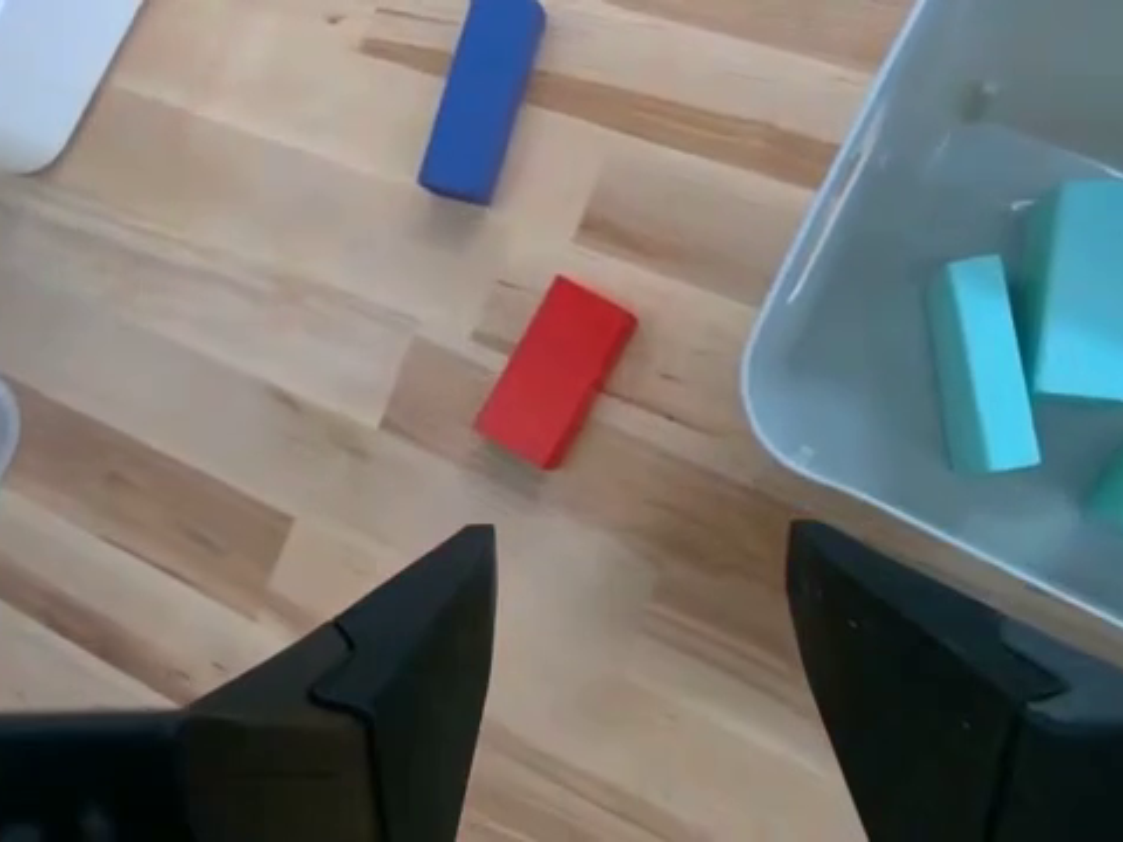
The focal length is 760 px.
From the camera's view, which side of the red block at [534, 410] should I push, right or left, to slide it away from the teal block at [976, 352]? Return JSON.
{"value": "right"}
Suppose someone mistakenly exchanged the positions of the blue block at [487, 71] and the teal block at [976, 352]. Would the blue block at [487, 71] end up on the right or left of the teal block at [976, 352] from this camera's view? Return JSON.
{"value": "right"}
